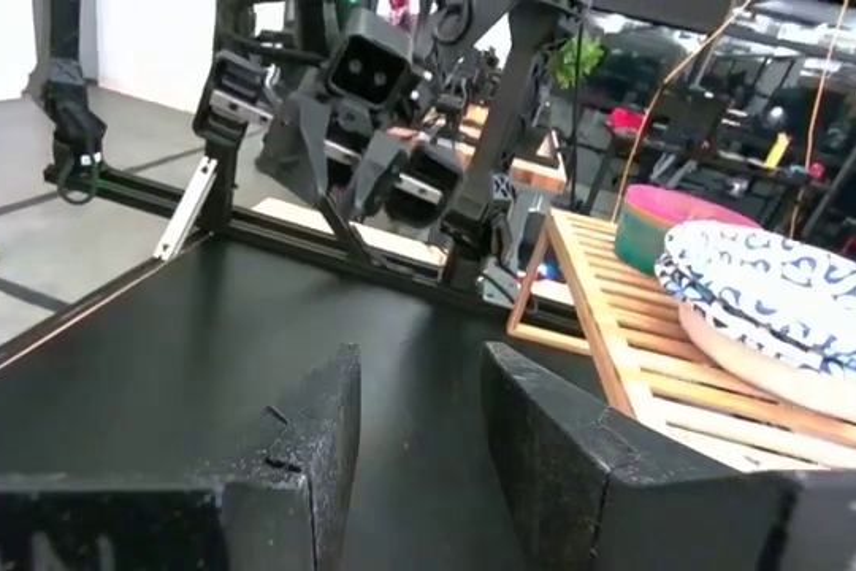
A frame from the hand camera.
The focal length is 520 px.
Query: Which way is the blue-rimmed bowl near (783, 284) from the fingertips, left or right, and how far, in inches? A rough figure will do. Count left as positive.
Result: -12
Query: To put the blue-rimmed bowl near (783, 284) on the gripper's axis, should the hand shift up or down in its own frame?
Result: down
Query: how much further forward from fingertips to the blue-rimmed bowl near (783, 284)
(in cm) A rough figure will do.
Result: 28
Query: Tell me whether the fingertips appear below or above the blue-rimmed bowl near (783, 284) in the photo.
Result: below
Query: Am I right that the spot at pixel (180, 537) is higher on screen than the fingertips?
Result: no
